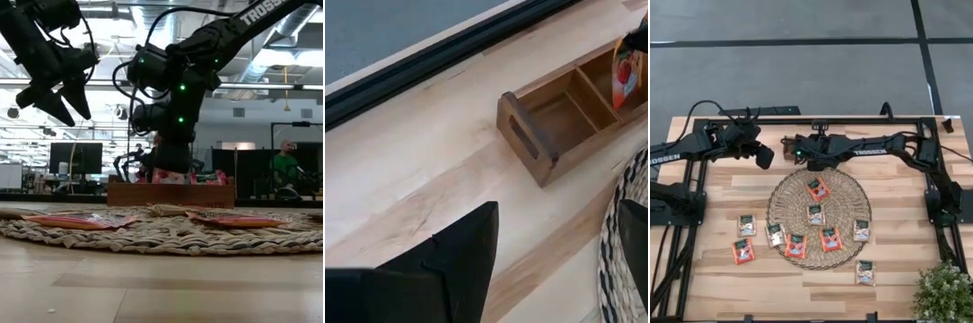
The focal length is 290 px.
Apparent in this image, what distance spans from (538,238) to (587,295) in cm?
6.3

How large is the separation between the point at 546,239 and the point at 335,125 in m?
0.217

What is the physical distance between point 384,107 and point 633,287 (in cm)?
28.1

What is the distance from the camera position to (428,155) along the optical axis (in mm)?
281

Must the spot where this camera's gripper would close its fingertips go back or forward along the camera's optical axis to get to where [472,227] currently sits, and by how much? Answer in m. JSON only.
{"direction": "back", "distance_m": 0.023}

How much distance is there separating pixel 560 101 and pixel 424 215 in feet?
0.555

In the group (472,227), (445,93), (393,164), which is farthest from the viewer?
(445,93)

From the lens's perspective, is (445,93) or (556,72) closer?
(556,72)

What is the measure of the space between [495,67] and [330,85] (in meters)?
0.157

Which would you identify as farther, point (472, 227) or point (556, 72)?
point (556, 72)

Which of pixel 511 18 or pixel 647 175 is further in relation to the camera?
pixel 511 18

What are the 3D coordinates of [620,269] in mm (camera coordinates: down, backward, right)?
(94, -236, 116)

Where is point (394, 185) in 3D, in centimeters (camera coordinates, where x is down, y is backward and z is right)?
(2.1, -27.1, -7.9)

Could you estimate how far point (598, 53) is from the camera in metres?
0.263

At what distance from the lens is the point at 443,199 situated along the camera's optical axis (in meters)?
0.266

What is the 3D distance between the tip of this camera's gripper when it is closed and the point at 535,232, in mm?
155

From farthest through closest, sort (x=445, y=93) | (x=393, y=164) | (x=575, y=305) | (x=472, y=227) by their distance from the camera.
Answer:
(x=445, y=93) → (x=393, y=164) → (x=575, y=305) → (x=472, y=227)

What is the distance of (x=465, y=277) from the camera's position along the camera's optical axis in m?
0.073

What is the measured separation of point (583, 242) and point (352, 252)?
193 millimetres

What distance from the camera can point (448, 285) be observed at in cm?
6.3

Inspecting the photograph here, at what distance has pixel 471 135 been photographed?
0.943 feet

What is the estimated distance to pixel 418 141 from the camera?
286 mm

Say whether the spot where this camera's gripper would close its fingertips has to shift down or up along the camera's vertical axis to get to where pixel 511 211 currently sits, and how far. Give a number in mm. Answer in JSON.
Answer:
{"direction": "down", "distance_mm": 25}

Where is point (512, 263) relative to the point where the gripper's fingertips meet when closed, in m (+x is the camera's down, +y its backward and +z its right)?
(0.066, -0.139, -0.006)

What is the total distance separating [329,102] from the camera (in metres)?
0.282

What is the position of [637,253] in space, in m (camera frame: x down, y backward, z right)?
(0.029, -0.084, 0.047)

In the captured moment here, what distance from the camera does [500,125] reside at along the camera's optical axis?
11.02 inches
